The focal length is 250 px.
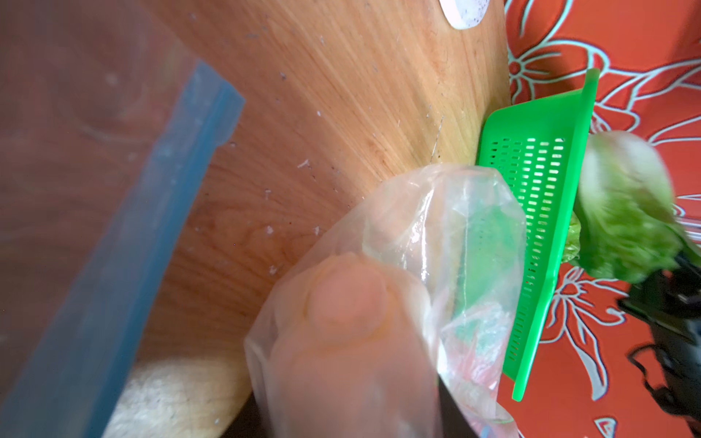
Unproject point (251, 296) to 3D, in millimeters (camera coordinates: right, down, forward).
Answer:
(-44, 33, 103)

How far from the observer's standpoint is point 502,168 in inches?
11.26

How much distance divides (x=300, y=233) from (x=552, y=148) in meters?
0.263

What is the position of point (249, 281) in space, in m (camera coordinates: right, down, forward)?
(-0.044, 0.027, 0.102)

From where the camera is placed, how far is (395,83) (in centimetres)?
15.4

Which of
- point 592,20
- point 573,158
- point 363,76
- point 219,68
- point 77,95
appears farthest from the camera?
point 592,20

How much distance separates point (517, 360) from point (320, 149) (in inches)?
12.40

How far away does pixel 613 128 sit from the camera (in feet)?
1.377

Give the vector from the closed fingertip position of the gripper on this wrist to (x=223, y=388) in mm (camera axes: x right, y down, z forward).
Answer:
(-54, 18, 6)

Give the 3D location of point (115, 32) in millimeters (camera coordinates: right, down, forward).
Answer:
(-60, -42, 61)

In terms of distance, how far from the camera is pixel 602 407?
531 millimetres

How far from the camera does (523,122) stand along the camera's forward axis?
26.8cm

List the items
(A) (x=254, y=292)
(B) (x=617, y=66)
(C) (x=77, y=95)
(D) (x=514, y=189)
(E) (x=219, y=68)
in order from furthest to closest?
(B) (x=617, y=66)
(D) (x=514, y=189)
(A) (x=254, y=292)
(E) (x=219, y=68)
(C) (x=77, y=95)

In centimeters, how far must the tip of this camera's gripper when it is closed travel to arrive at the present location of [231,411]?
6.3

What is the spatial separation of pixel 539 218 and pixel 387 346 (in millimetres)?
260

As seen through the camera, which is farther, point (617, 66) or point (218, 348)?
point (617, 66)

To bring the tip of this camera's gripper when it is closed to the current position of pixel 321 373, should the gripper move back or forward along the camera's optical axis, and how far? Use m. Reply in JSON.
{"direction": "back", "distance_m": 0.036}

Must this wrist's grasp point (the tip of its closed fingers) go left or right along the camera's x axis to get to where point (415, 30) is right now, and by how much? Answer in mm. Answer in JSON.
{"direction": "right", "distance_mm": 39}

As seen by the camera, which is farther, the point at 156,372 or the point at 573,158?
the point at 573,158

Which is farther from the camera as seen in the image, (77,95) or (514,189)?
(514,189)

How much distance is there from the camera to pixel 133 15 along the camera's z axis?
0.063 meters

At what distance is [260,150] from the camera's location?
9.6 centimetres

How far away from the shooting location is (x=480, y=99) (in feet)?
0.944

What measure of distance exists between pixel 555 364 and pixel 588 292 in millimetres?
184

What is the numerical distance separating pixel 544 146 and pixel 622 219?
16.0 cm

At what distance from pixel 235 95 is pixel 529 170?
11.32 inches

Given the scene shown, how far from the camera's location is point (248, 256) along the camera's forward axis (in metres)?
0.099
